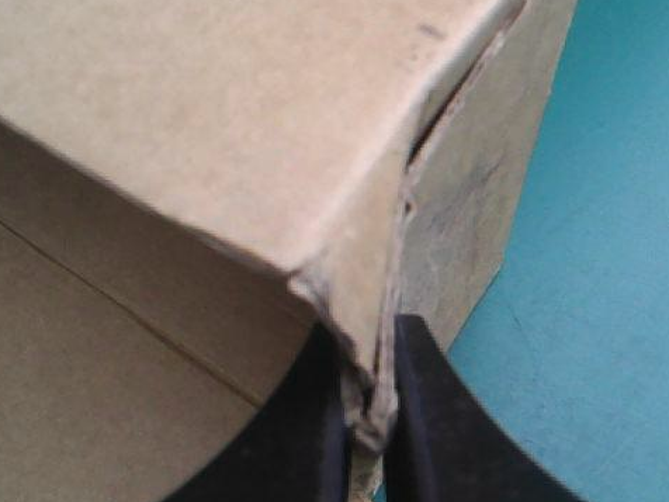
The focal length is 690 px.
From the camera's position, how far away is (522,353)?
26.4 cm

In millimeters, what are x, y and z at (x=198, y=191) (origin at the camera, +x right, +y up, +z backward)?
(-16, 7, -82)

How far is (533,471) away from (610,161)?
9.50 inches

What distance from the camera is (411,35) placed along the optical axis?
91 millimetres

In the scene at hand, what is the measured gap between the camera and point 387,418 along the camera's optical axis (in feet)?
0.332

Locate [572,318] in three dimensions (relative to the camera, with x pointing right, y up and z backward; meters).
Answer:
(0.091, -0.026, -0.267)

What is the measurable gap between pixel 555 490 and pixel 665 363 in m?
0.209

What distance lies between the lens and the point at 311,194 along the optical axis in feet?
0.268

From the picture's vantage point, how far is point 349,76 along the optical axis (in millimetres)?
89

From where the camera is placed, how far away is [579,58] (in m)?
0.311

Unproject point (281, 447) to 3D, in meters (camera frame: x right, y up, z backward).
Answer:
(-0.006, -0.022, -0.081)

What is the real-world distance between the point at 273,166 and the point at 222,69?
0.057 feet

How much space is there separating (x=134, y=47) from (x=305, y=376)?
5.1 cm

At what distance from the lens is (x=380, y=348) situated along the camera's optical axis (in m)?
0.102

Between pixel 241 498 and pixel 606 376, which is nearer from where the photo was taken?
pixel 241 498

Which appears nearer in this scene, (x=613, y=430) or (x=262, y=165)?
(x=262, y=165)

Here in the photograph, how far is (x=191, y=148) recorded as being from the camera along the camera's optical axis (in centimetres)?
8.5

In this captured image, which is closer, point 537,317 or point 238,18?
point 238,18

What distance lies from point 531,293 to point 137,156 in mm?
214

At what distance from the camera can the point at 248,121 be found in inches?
3.41

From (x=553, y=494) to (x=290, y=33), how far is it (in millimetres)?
64
